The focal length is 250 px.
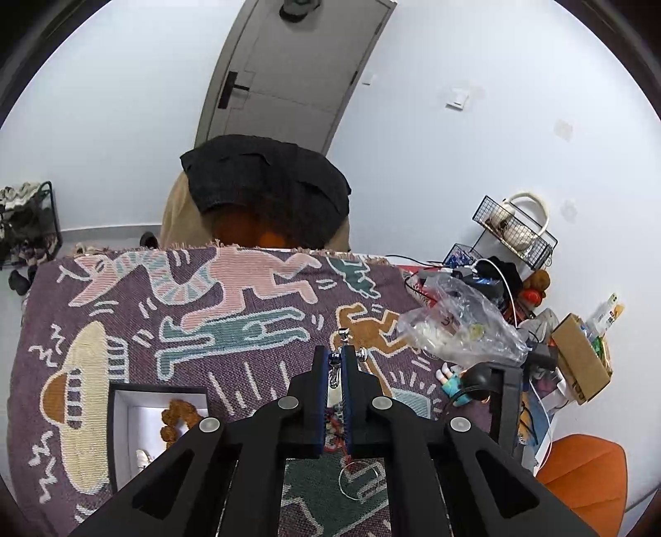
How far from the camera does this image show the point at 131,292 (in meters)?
0.295

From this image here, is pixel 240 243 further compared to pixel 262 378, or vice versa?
pixel 240 243

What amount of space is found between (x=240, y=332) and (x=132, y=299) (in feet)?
0.584

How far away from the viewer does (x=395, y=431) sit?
6.4 cm

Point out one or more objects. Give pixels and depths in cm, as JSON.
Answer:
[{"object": "blanket", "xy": [247, 371], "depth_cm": 29.3}]

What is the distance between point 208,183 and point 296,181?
23.3 cm

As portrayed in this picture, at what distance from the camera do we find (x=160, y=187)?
122.5 cm

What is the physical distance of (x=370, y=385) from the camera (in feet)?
0.301

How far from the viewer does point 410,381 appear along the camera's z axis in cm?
37.6

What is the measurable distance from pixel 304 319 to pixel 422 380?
22.0cm

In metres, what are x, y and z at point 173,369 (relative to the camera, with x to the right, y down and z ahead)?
(-0.191, 0.099, 0.251)

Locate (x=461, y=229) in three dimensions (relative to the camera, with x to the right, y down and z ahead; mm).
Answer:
(499, -225, 881)

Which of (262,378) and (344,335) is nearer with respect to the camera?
(262,378)

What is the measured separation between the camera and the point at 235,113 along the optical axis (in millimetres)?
1142

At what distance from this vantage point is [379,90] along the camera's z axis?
1.136 meters

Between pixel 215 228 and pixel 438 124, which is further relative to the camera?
pixel 438 124

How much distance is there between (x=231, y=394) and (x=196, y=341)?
0.282ft

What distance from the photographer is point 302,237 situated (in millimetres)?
658
